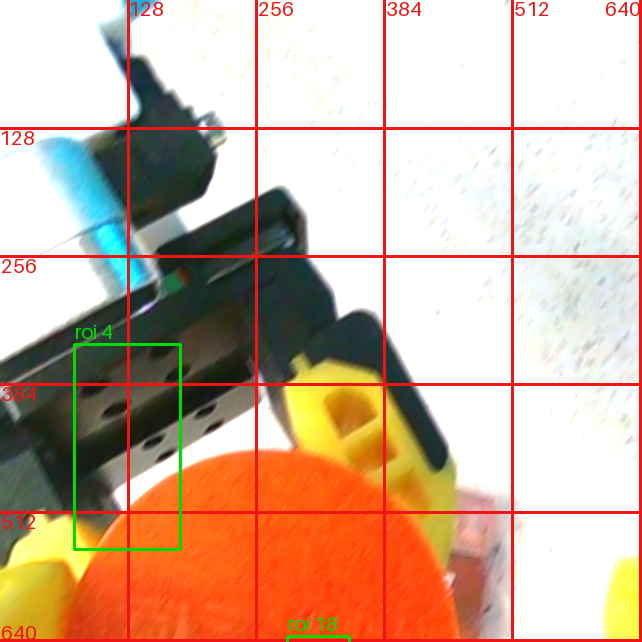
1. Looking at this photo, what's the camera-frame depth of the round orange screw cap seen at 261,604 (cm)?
8.3
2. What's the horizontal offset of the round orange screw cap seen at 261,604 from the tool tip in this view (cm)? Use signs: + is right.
-1.0
